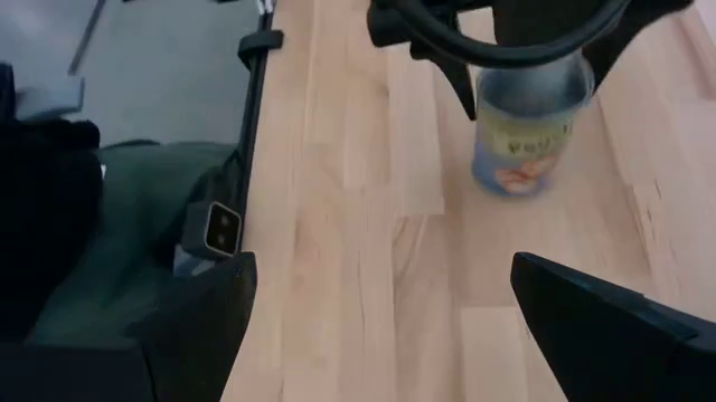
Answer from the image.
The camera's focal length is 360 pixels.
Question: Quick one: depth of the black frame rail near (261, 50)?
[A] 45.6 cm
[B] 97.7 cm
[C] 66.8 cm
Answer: [A]

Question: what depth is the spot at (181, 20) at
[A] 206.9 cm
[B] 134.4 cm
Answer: [A]

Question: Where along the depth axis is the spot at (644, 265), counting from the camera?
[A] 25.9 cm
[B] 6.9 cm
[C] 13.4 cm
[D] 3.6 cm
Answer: [A]

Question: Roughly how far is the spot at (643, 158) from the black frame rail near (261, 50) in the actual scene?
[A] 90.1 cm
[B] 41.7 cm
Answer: [B]

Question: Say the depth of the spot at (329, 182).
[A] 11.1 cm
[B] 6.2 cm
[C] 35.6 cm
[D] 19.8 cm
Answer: [C]

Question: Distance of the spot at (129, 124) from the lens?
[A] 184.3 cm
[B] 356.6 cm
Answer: [A]

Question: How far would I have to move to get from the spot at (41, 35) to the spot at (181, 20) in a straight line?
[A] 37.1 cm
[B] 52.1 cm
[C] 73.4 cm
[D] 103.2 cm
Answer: [D]

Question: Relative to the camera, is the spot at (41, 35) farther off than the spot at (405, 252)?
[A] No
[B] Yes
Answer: [B]

